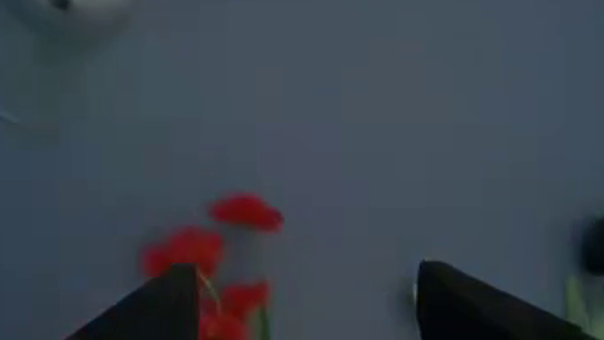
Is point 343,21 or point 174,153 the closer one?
point 174,153

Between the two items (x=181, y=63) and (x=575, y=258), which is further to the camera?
(x=575, y=258)

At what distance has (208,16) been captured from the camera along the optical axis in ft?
1.055

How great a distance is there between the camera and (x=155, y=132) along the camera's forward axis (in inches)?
11.45

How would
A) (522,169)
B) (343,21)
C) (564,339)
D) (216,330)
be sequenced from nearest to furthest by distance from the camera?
(564,339) → (216,330) → (343,21) → (522,169)

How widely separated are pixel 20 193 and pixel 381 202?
0.678ft

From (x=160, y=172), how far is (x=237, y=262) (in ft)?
0.204

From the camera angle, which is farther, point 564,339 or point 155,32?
point 155,32

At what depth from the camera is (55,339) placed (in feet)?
0.807

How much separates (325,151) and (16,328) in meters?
0.192

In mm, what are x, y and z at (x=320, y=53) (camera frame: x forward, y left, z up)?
(356, -11, 72)

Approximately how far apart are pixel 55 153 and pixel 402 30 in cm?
24.4

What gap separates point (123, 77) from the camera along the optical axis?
289 millimetres

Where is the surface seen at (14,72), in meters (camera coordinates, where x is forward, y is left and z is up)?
(0.261, 0.136, 0.046)

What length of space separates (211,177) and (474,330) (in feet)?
0.757

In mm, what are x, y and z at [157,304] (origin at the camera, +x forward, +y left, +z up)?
(81, 21, -20)

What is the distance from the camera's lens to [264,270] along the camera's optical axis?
1.004 feet

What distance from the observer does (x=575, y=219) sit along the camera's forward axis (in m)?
0.444

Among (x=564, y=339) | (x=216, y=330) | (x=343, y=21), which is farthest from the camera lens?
(x=343, y=21)

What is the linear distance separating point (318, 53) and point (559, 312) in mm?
252

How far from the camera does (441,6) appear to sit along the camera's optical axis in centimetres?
42.1

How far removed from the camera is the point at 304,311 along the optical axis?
0.313m

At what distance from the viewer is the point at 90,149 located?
0.893 feet
